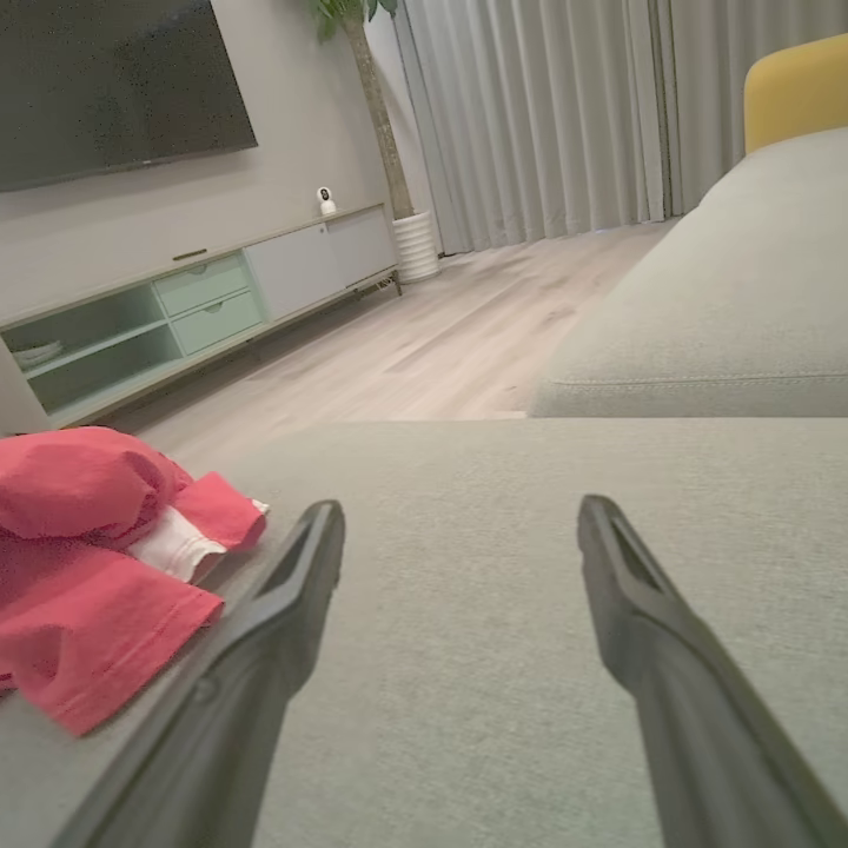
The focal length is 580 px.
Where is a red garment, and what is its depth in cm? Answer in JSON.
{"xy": [67, 620], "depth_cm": 27.4}
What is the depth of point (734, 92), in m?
2.982
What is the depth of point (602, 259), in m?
2.786
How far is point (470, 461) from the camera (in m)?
0.416
